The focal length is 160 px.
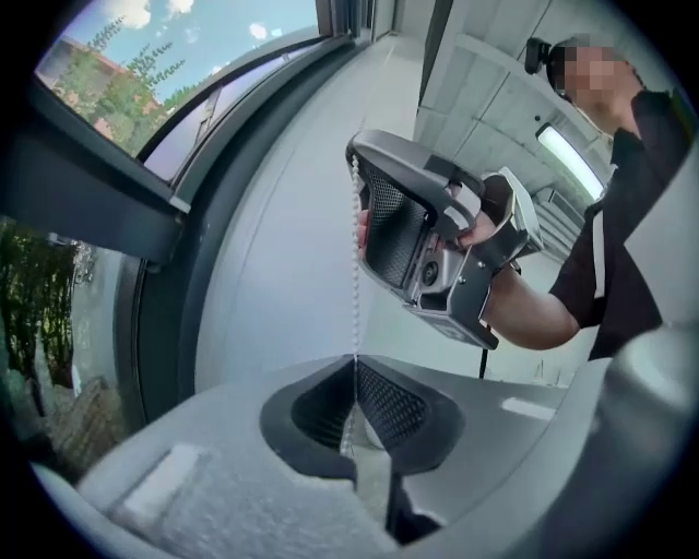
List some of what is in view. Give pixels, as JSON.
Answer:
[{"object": "chain", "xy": [355, 274]}]

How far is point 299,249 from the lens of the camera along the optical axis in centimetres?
20.2

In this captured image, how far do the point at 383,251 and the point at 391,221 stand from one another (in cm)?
2.9

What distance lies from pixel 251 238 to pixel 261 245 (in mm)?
20

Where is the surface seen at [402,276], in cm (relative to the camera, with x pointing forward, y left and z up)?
(13.9, -4.6, 0.0)

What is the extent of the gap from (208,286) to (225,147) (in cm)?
21.5

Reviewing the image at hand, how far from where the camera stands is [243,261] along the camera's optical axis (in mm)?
203

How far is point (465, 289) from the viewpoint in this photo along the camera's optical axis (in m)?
0.092

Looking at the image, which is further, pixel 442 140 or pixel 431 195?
pixel 442 140

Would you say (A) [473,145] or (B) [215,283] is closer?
(B) [215,283]

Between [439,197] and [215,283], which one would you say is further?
[215,283]

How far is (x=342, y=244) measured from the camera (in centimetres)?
20.2

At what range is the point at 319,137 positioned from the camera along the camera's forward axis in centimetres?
22.8

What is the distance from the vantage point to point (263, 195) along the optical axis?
0.703 ft

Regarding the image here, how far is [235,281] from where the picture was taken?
200 mm

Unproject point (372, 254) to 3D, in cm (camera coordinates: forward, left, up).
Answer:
(14.1, -2.1, 1.9)

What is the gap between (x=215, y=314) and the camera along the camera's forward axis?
196mm

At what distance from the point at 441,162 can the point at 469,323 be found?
11.0 centimetres
